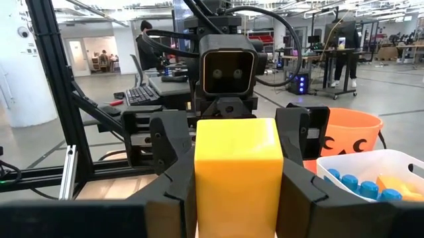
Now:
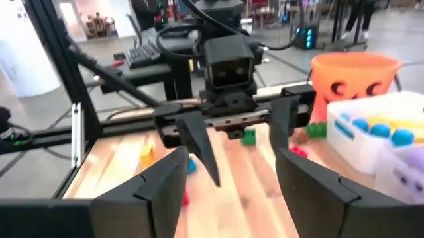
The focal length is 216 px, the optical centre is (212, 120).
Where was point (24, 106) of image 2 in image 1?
[16, 137]
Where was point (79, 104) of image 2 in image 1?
[74, 146]
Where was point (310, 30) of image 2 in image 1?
[302, 78]
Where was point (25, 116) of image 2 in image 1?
[16, 148]
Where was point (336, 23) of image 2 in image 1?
[327, 72]
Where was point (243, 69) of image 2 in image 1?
moved
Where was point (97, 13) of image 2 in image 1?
[103, 51]
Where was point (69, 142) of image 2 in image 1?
[58, 182]
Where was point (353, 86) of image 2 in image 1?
[340, 142]
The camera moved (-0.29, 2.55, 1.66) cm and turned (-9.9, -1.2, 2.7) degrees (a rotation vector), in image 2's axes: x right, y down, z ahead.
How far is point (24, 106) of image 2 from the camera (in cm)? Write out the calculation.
Same point in image 1: (16, 137)
Lens distortion: small
Without the rotation = (16, 137) rotated by (9.9, 1.2, -2.7) degrees = (25, 109)
Disparity in y = 109 - 106 = 3 px, too small to triangulate
Depth by eye ≈ 326.6 cm
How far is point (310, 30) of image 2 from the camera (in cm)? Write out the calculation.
Same point in image 1: (302, 78)
Lens distortion: small
Without the rotation = (302, 78) rotated by (9.9, 1.2, -2.7) degrees = (309, 32)
Disparity in y = 32 - 30 = 2 px, too small to triangulate
Depth by eye ≈ 422.6 cm
